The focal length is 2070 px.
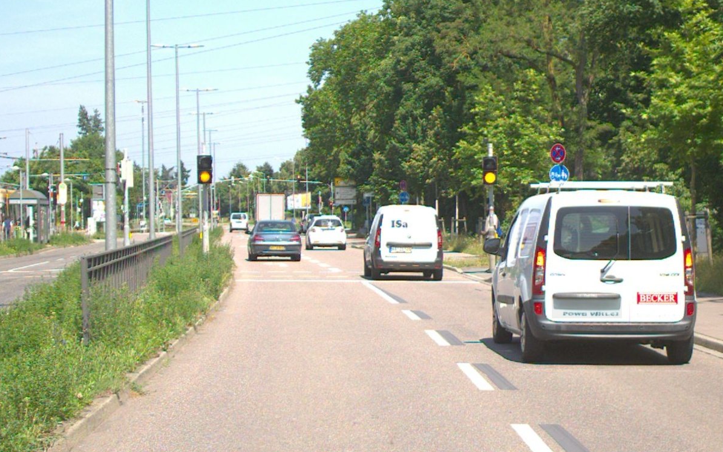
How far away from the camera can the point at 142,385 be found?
16699 millimetres

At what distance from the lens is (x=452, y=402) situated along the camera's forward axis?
55.2ft

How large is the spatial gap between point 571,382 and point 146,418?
5.01 meters

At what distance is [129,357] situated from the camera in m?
17.4

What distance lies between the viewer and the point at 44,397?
13460mm

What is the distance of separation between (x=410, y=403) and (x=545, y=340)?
4390 mm

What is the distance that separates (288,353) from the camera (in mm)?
22404

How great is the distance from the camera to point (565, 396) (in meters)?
17.5

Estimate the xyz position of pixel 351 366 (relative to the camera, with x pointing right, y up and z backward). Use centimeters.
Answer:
(-10, -138, -2049)

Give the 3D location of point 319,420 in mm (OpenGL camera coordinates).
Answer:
(-310, -1425, -15254)

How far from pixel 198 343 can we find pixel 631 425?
860cm

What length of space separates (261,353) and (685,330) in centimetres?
474

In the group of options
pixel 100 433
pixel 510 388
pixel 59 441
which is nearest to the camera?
pixel 59 441

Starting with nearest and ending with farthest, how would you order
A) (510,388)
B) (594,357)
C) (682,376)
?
(510,388) → (682,376) → (594,357)

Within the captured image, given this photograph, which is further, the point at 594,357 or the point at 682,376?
the point at 594,357

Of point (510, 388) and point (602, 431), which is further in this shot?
point (510, 388)

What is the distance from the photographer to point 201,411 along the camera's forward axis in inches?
623

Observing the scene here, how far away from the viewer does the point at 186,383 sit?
1818 centimetres

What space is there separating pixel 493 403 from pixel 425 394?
0.92 m

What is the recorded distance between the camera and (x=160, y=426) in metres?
14.7

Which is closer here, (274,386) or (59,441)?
(59,441)

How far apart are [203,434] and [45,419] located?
271 cm

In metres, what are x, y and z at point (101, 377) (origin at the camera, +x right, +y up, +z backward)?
(-2.04, -1.18, -16.23)
